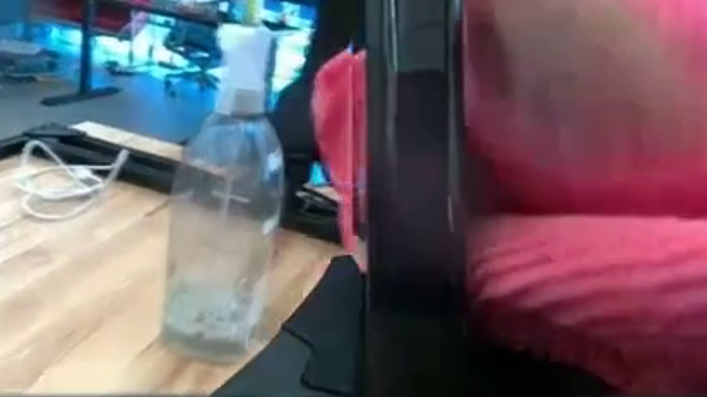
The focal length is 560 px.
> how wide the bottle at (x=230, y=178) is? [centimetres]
7.9 cm
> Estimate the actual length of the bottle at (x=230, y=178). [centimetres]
25.1 cm
